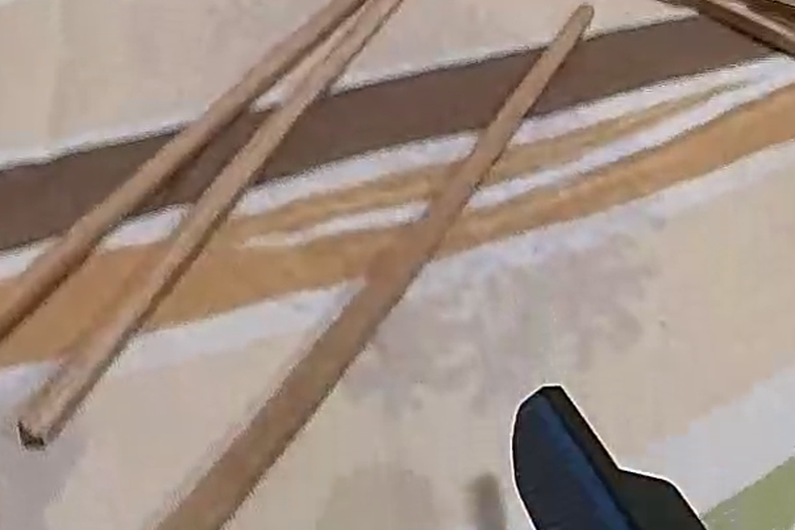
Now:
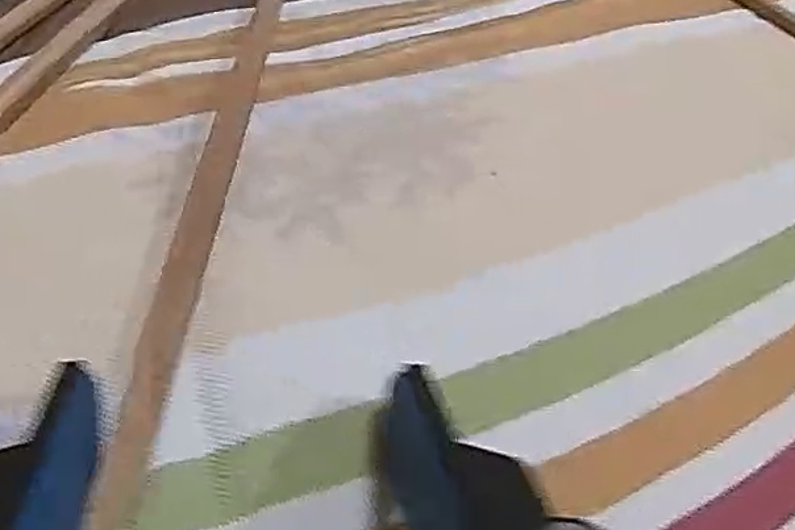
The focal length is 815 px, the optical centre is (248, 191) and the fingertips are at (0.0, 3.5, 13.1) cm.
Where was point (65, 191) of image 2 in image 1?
[245, 368]
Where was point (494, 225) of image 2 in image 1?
[670, 380]
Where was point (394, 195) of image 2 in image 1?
[571, 355]
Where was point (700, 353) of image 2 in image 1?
out of view
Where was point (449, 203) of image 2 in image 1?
[624, 360]
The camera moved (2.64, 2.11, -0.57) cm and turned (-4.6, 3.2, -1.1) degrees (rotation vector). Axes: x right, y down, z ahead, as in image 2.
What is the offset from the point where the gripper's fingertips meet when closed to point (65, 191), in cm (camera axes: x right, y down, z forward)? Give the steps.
Same point in image 1: (245, 368)
Lens distortion: small
Without the rotation = (245, 368) rotated by (4.6, -3.2, 1.1) degrees = (197, 300)
Parallax in x = 197 − 65 = 132 px
Pixels from centre = 197 − 248 = -51 px
Depth = (focal length × move right − pixels from centre × move ahead) / parallax = (815 × 2.64 − (-51) × (-0.57)) / 132 = (2151.6 − 29.07) / 132 = 2122.53 / 132 = 16.1 cm
Right of the camera = (x − centre x) × depth / focal length = (65 − 248) × 16.1 / 815 = -3.6 cm
Down from the camera = (y − centre y) × depth / focal length = (191 − 191) × 16.1 / 815 = 0.0 cm
Offset = (right, down, depth) − fingertips = (-3.6, 0.0, 16.1) − (0.0, 3.5, 13.1) = (-3.6, -3.5, 3.0) cm
Between the fingers? no
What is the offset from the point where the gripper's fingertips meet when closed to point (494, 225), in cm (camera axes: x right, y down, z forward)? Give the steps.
Same point in image 1: (670, 380)
Lens distortion: too large to triangulate
Depth ≈ 15.7 cm
Right of the camera ≈ 4.9 cm
Down from the camera ≈ 0.7 cm
Offset = (right, down, depth) − fingertips = (4.9, 0.7, 15.7) − (0.0, 3.5, 13.1) = (4.9, -2.8, 2.6) cm
Between the fingers? no
